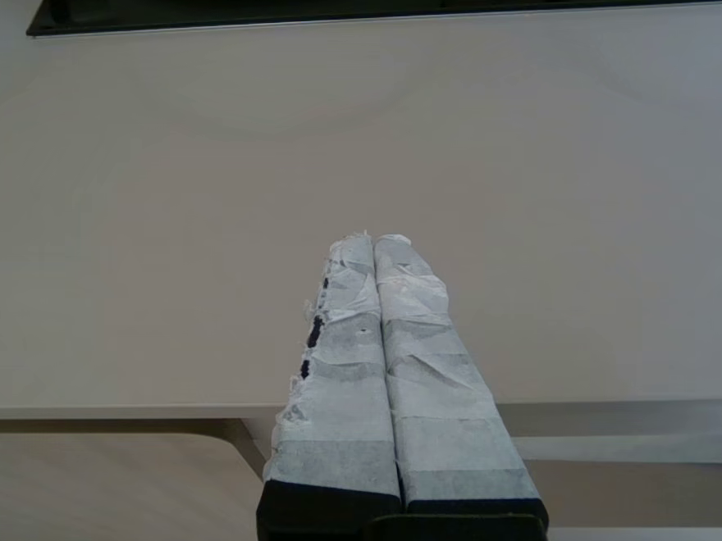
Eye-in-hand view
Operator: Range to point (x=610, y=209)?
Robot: ~287 millimetres
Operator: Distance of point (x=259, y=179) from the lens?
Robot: ~304 millimetres
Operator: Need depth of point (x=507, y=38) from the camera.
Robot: ~371 millimetres
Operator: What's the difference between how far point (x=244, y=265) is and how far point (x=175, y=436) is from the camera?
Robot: ~45 millimetres
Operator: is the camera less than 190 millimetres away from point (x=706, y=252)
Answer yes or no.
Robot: no
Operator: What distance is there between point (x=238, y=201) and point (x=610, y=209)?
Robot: ~199 millimetres
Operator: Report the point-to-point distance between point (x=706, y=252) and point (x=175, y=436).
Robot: ~268 millimetres
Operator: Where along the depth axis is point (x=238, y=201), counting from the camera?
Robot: ~295 millimetres
